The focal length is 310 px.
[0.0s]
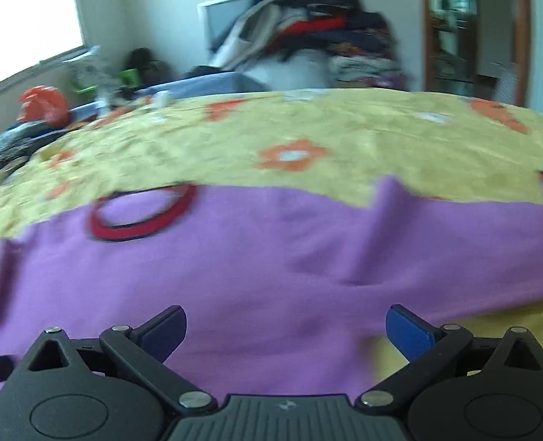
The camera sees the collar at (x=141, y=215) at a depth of 0.347 m.
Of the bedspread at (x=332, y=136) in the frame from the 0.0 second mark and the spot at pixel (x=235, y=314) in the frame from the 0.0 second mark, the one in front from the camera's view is the spot at pixel (x=235, y=314) in the frame from the 0.0 second mark.
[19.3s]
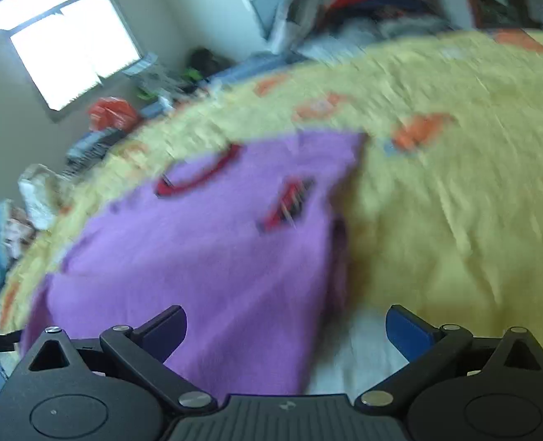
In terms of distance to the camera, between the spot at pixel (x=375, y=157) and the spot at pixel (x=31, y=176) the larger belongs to the spot at pixel (x=31, y=176).
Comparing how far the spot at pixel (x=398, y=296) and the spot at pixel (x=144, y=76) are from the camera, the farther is the spot at pixel (x=144, y=76).
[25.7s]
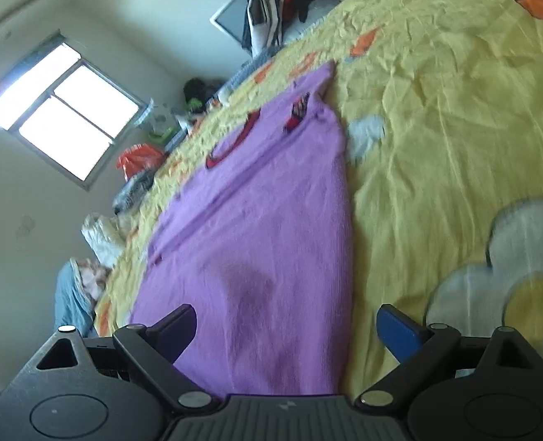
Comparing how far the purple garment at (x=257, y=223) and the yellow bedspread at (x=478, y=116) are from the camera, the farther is the purple garment.
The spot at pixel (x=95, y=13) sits 2.483 m from the camera.
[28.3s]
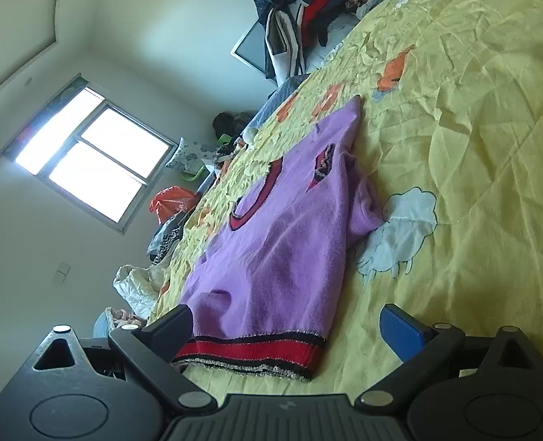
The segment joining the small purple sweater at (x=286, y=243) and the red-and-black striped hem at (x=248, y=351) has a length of 0.102 m.
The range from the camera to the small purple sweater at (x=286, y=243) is 0.266 m.
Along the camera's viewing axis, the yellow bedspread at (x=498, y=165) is 0.128 m out.
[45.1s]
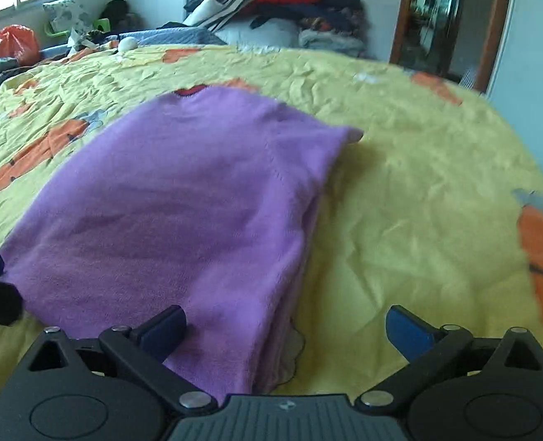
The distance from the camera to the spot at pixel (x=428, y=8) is 2.032 m.
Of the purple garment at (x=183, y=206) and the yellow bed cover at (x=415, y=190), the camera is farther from the yellow bed cover.
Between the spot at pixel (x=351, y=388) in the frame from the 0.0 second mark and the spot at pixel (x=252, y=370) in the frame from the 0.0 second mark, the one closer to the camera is the spot at pixel (x=351, y=388) in the frame from the 0.0 second mark.
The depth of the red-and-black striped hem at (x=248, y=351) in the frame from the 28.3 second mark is 0.255 m.
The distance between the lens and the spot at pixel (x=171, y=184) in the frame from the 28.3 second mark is 2.832 m.
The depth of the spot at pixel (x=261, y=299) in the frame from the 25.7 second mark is 0.230 m.
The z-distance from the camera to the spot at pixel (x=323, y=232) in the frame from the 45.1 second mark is 0.223 m.
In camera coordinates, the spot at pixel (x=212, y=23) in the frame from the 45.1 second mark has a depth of 1.695 m.
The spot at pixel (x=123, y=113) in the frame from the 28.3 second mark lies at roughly 2.832 m from the camera.
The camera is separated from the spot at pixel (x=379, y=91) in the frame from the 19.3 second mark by 0.406 m.
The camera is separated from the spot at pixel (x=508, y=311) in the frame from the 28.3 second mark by 0.091 m.
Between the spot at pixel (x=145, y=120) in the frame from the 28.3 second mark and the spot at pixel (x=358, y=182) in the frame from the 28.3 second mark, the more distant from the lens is the spot at pixel (x=145, y=120) in the frame from the 28.3 second mark.
